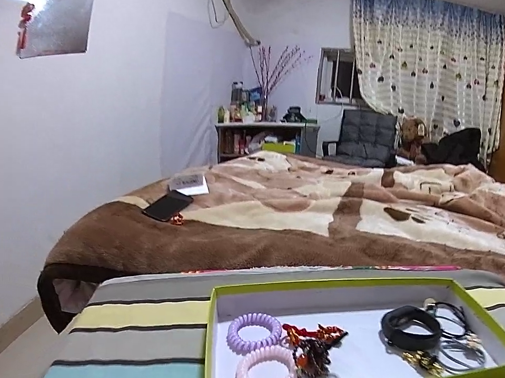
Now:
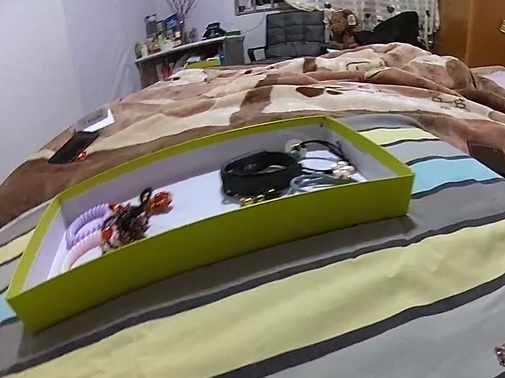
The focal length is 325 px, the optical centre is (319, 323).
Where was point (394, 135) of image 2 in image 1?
[492, 297]
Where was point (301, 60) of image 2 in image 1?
[381, 172]
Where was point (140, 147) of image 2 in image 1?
[242, 233]
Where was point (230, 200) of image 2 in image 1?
[392, 350]
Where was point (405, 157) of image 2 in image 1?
out of view
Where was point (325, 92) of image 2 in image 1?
[410, 218]
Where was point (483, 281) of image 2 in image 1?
out of view
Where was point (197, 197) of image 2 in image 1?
[362, 339]
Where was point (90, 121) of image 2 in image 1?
[185, 183]
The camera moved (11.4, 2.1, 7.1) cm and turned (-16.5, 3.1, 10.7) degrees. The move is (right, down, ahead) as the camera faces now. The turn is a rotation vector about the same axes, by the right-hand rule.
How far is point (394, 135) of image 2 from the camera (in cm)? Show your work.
Same point in image 1: (492, 297)
Lens distortion: too large to triangulate
Estimated depth ≈ 32.0 cm
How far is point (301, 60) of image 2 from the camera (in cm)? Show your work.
Same point in image 1: (381, 172)
Lens distortion: too large to triangulate
Estimated depth ≈ 95.3 cm
